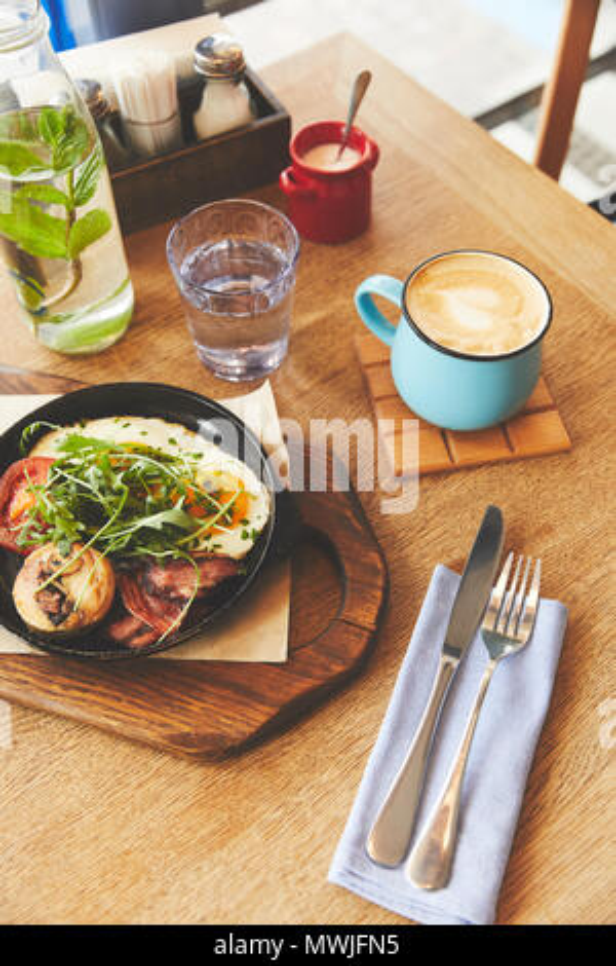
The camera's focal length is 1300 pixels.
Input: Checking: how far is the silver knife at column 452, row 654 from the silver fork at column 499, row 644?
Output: Roughly 2.7 centimetres.
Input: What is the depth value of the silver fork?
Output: Roughly 71.2 centimetres.
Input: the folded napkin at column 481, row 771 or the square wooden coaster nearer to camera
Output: The folded napkin.
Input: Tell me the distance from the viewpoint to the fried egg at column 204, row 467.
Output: Roughly 76.0 centimetres.
